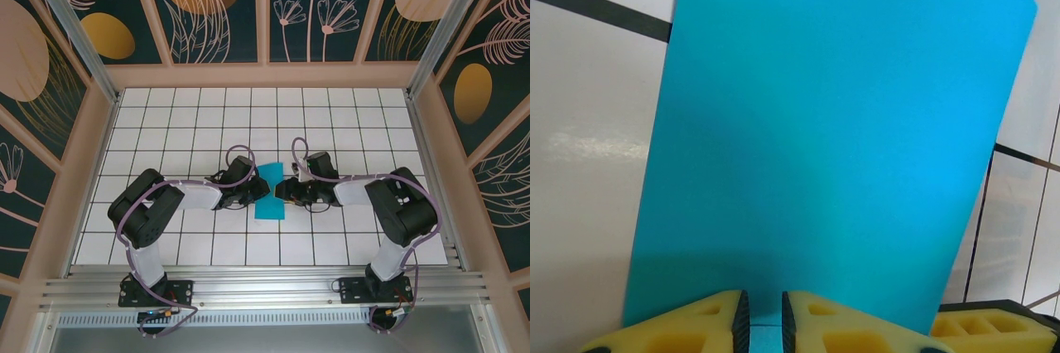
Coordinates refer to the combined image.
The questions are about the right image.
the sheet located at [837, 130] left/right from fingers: 20 millimeters right
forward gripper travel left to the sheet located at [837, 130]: 29 millimeters
